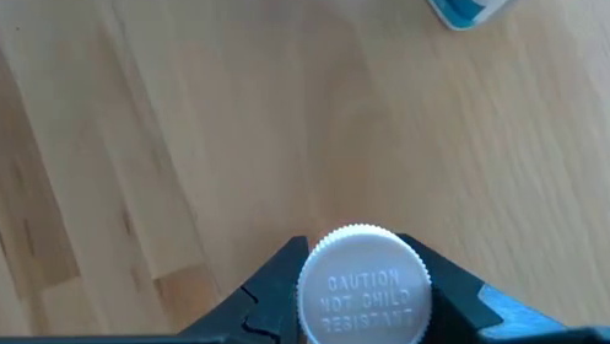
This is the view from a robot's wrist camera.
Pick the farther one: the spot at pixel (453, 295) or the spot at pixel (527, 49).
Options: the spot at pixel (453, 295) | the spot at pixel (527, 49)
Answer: the spot at pixel (527, 49)
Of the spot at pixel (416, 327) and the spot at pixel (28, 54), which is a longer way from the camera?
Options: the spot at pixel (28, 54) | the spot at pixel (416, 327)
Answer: the spot at pixel (28, 54)
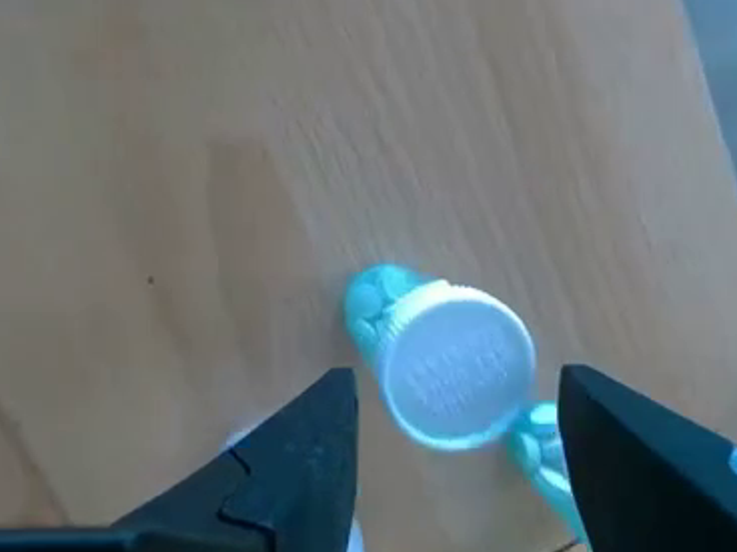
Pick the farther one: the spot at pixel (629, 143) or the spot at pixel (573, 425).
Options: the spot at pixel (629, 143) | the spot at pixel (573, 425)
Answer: the spot at pixel (629, 143)
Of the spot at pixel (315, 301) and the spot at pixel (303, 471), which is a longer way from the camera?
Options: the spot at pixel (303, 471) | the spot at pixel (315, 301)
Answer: the spot at pixel (315, 301)
